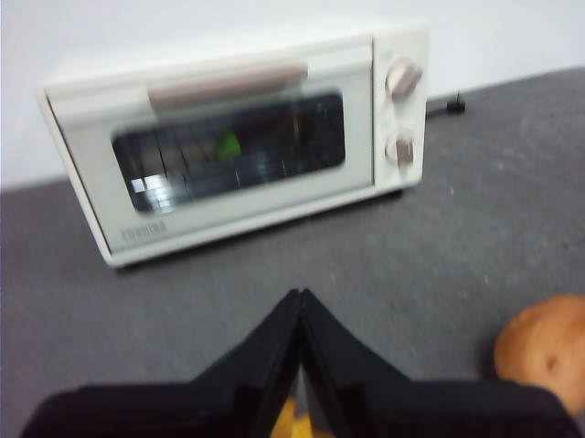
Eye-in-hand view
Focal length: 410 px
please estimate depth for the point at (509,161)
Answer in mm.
Around 584 mm.
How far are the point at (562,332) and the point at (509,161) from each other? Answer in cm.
Roughly 39 cm.
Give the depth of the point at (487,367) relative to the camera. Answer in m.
Roughly 0.30 m from the viewpoint.
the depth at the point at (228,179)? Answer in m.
Around 0.42 m.
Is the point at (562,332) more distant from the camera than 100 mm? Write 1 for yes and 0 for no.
1
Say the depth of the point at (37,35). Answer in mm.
The camera is 619 mm from the point at (37,35).
